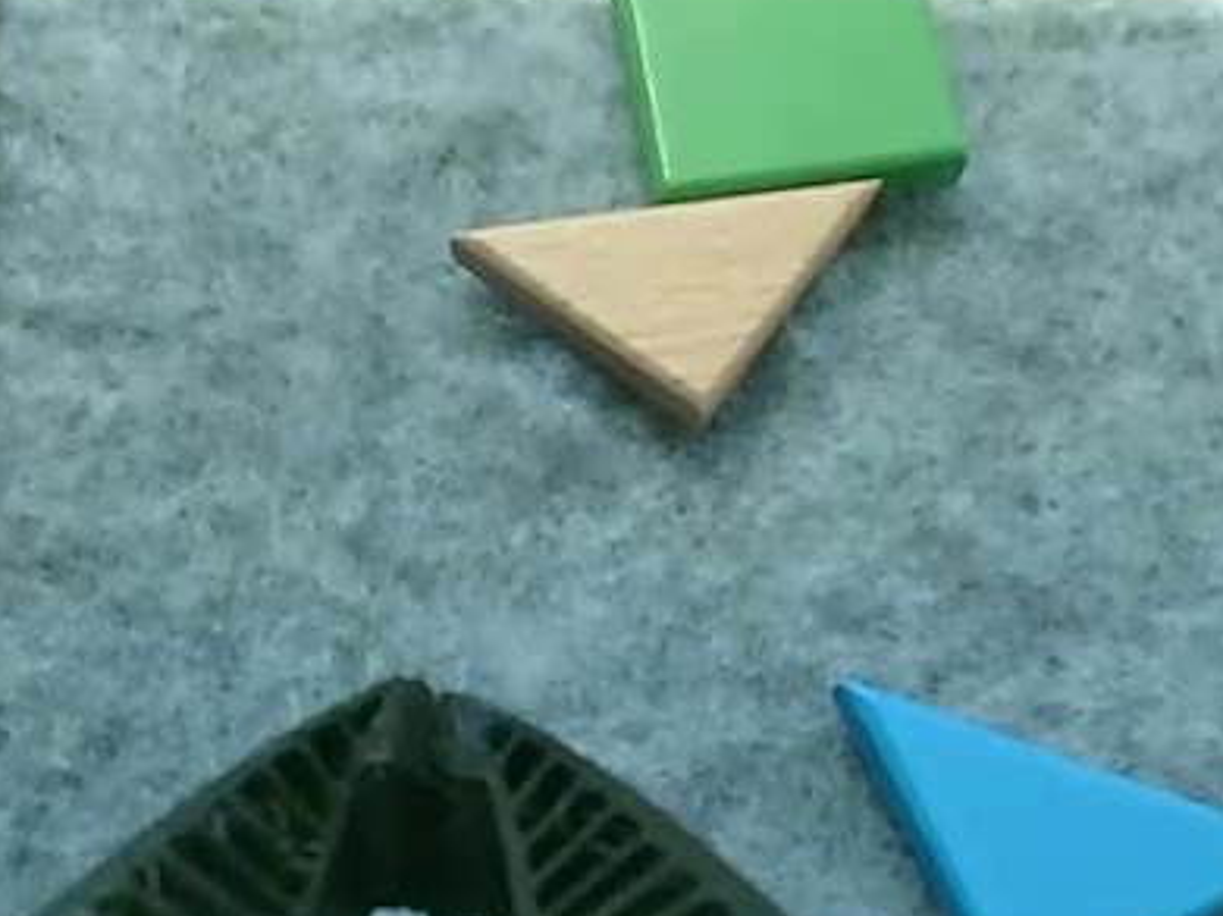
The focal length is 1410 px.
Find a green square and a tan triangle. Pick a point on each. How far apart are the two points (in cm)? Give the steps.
Green square: pixel (782, 39), depth ≈ 16.2 cm
Tan triangle: pixel (669, 296), depth ≈ 15.4 cm
Difference in the image plane ≈ 3.3 cm
Depth difference = 16.2 - 15.4 = 0.8 cm
Straight-line distance = sqrt(difference in the image plane^2 + depth difference^2) = sqrt(3.3^2 + 0.8^2) = 3.4 cm
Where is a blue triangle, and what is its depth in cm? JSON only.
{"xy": [1061, 864], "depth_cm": 13.8}
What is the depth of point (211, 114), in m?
0.173
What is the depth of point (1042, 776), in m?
0.140
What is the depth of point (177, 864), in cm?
10.1
